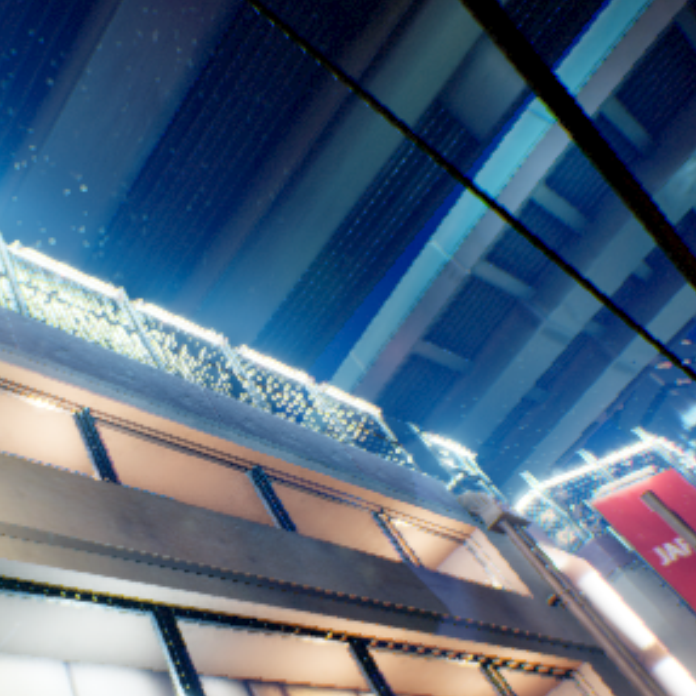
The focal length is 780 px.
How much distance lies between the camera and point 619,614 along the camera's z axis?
15.5 metres

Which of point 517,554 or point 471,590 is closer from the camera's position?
point 471,590

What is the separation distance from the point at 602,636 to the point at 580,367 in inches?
943

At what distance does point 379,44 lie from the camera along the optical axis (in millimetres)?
23155

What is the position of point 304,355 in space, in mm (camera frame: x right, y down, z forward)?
(-1848, 445, 30643)

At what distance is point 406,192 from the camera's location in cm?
2867

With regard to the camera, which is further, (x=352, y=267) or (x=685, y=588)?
(x=352, y=267)

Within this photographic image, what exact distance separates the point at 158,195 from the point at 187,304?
3.52 m

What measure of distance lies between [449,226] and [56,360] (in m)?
23.9

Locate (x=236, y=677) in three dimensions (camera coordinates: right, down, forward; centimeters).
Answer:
(-120, 358, 789)

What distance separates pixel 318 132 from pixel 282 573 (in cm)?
1757

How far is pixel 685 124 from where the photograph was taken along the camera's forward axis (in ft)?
99.7

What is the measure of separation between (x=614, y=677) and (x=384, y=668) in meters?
5.25

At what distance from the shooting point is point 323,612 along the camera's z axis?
8.17 metres

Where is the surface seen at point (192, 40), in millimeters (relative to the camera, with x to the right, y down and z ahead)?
(-4002, -7455, 20274)

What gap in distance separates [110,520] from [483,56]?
2304cm

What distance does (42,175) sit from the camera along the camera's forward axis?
20.0 m

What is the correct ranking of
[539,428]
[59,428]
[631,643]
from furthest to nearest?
[539,428] → [631,643] → [59,428]

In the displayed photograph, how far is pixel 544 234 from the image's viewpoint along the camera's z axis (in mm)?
31246

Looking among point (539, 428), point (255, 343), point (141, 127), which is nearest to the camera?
point (141, 127)

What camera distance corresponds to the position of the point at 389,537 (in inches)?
528

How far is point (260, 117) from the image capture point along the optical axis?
2411cm

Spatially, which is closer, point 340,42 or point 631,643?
point 631,643
